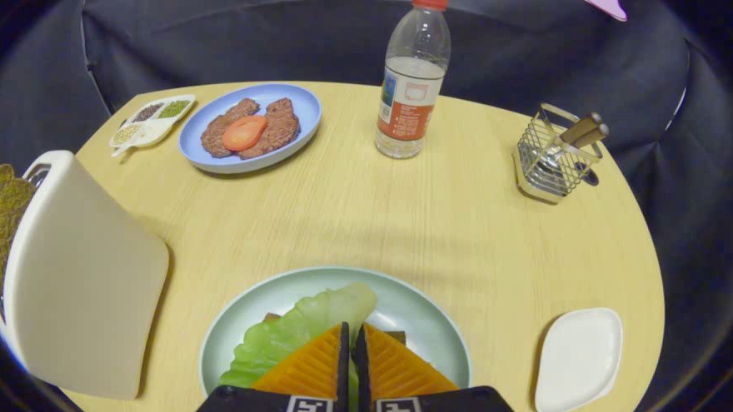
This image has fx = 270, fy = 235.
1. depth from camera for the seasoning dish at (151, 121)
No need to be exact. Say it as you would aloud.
Thirty-three centimetres.
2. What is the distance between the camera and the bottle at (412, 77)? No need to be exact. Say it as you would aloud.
Twenty-three centimetres.
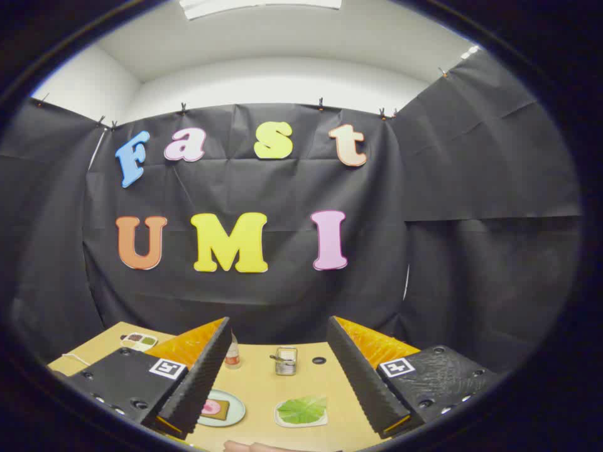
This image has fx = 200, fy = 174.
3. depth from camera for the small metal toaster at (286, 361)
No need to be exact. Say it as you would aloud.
Fifty-three centimetres.
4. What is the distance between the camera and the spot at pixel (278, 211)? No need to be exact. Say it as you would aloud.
Ninety-three centimetres.
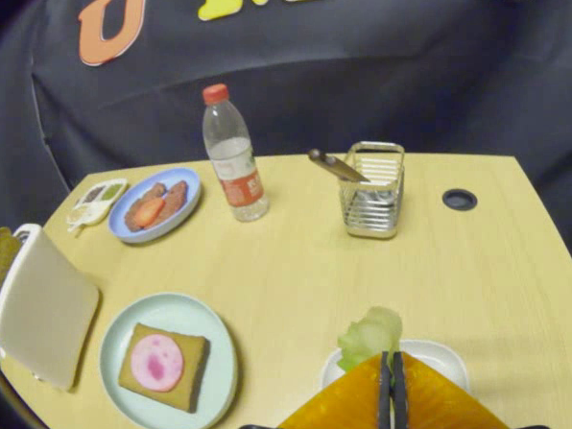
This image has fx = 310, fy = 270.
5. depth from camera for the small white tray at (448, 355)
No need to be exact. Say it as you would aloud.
Twenty-four centimetres.
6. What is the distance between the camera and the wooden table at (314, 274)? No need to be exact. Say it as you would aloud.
Thirty-eight centimetres.
